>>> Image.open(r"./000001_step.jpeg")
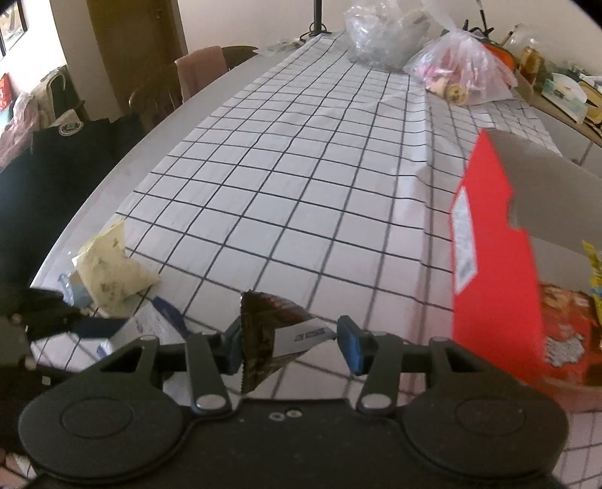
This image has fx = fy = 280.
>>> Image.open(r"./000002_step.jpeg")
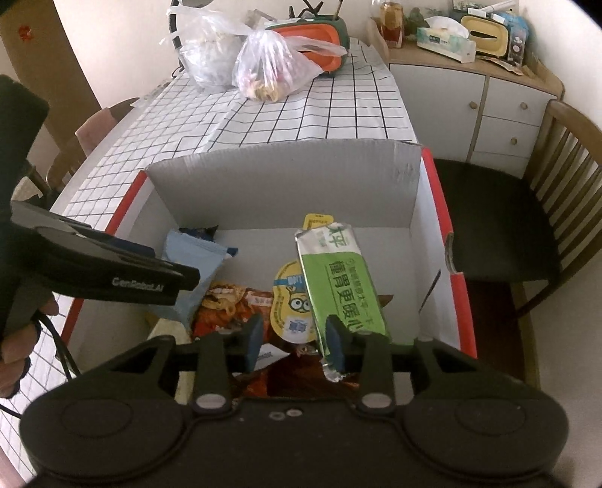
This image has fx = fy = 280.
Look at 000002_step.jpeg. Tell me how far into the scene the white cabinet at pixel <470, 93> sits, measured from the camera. Approx. 55.9 centimetres.
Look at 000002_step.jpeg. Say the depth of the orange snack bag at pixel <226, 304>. Approx. 22.9 centimetres.
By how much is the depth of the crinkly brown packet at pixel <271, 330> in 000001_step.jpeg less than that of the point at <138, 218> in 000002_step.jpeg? 12.3 centimetres.
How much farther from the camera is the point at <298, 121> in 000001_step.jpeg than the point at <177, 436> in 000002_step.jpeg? 33.9 centimetres.
